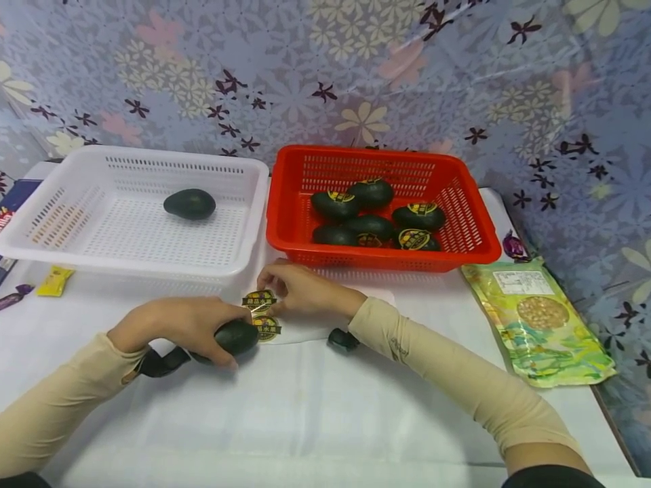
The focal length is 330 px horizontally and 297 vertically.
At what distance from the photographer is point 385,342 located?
40.5cm

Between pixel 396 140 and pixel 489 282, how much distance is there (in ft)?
1.07

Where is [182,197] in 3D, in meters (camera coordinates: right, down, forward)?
(-0.255, -0.091, 0.563)

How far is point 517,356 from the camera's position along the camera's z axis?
0.48 m

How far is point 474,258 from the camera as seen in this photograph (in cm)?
50.1

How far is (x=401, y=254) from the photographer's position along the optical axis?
0.48 m

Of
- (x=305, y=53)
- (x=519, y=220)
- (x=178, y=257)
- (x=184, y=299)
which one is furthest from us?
(x=519, y=220)

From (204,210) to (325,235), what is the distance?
0.23 meters

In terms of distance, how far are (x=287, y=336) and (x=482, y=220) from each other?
36.5cm

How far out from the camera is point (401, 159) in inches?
25.42

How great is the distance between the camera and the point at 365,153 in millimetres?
632

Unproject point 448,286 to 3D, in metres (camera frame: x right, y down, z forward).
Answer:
(0.208, 0.080, 0.575)

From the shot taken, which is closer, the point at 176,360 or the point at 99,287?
the point at 176,360

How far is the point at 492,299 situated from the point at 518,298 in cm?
3.5

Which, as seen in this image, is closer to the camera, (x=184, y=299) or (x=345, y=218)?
(x=184, y=299)

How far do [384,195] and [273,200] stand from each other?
8.88 inches

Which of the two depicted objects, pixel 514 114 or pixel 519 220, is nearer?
pixel 514 114

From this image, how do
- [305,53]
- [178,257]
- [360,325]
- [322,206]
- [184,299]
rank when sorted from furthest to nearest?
[322,206], [178,257], [305,53], [360,325], [184,299]

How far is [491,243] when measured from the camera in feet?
1.66

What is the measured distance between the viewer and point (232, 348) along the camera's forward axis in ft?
1.31

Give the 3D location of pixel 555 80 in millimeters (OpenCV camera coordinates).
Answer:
(348, -276, 528)

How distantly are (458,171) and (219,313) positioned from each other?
503mm

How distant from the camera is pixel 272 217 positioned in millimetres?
490
